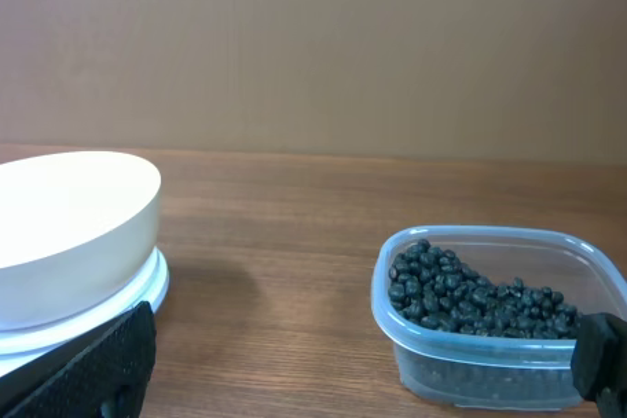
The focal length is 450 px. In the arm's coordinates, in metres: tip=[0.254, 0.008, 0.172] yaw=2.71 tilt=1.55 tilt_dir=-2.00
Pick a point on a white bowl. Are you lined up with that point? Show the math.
White bowl: pixel (48, 219)
Going straight down, the gripper lands: below the picture
Gap right in the picture ≈ -0.276 m
Gap up in the picture ≈ 0.248 m
Picture right, in the arm's axes = (cos(yaw), sin(yaw)) = (cos(2.71), sin(2.71)) = (-0.908, 0.418)
Picture up, in the arm's axes = (-sin(yaw), cos(yaw)) = (-0.418, -0.908)
Move = gap right · picture right + gap up · picture up = -0.276 · (-0.908, 0.418) + 0.248 · (-0.418, -0.908) = (0.147, -0.341) m
Goal = tip + move = (0.254, 0.008) + (0.147, -0.341) = (0.401, -0.333) m
Distance to move = √(0.147² + (-0.341)²) = 0.371 m
Lined up (within 0.02 m)? 0.371 ≥ 0.02, so no
